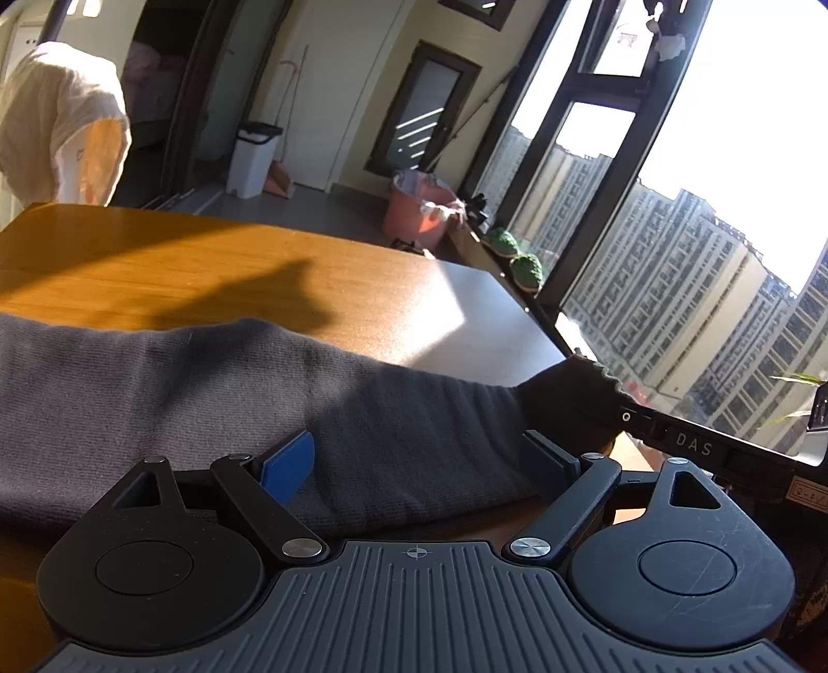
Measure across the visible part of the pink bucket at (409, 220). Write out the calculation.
True span ≈ 38.8 cm
Edges: (389, 199), (456, 220)
Span in pixels = √((456 - 389)² + (220 - 199)²) = 70 px
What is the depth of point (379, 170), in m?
2.392
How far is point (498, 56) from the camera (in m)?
1.982
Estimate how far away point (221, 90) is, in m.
1.633
